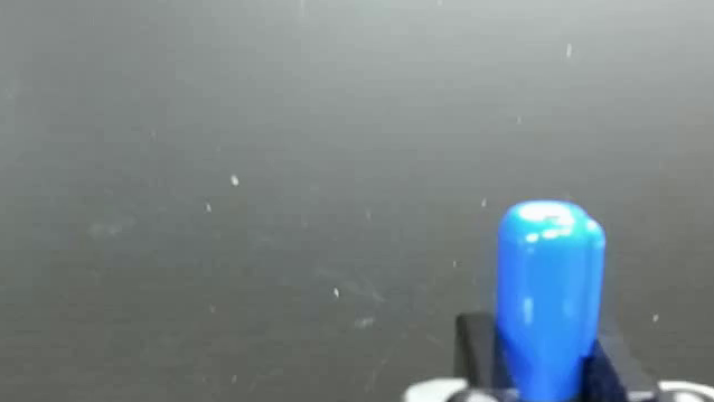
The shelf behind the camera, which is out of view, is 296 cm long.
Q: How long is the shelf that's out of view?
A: The shelf is 296 cm long.
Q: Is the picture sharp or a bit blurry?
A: A bit blurry.
Q: From the camera, how far is the point near (548, 292)?
A: 14.7 centimetres
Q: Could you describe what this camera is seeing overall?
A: The view is mostly a plain dark grey surface dotted with small pale specks and faint smudges. At the lower right, a shiny, rounded blue object stands in front of some black and white parts at the bottom edge.
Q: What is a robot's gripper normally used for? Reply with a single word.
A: Grasping
